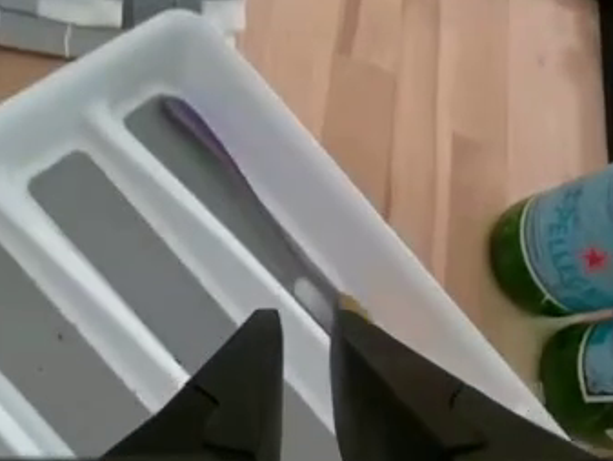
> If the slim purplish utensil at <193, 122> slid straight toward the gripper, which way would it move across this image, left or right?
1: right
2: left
1
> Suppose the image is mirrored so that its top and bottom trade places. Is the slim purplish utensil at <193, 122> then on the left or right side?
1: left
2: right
1
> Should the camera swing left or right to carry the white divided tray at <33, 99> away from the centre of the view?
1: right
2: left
1
